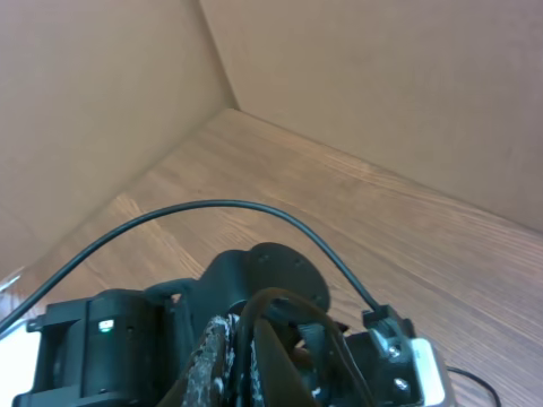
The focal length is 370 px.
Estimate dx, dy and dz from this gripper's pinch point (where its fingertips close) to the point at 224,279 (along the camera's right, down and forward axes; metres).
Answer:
(-0.020, 0.007, 0.103)

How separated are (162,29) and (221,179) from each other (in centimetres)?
38.7

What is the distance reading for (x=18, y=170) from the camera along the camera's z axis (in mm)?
756

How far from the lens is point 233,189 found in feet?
2.71

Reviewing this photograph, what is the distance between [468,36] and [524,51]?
62mm

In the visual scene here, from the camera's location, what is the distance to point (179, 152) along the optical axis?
988 millimetres

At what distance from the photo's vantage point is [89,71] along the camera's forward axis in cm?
78.4

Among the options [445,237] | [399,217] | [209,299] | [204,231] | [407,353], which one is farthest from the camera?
[204,231]

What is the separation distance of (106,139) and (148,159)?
0.13 meters

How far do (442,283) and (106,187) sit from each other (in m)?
0.78

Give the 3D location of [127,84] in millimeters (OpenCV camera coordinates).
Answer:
(-345, -285, 852)

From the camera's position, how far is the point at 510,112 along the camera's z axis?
0.48 m

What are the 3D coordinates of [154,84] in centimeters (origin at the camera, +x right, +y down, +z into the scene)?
(-29.4, -29.9, 89.9)

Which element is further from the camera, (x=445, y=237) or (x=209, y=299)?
(x=445, y=237)

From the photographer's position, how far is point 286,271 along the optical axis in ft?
0.72

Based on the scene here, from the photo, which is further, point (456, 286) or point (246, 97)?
point (246, 97)

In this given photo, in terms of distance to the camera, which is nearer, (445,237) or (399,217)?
(445,237)

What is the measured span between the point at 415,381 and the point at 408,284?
375mm

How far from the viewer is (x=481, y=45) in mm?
449

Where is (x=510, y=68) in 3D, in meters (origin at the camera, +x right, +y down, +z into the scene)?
(0.279, -0.158, 0.442)

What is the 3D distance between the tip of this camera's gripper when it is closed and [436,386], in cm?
17.1

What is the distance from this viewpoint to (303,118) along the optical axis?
2.707ft

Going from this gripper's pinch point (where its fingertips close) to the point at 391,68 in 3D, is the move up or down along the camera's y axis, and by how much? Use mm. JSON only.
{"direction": "up", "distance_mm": 239}

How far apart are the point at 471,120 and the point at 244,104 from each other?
1.976ft

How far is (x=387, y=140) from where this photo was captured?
678mm

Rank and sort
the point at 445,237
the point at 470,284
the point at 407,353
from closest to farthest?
the point at 407,353, the point at 470,284, the point at 445,237

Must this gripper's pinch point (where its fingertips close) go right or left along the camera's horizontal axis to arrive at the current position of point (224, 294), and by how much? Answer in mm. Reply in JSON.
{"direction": "left", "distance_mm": 19}
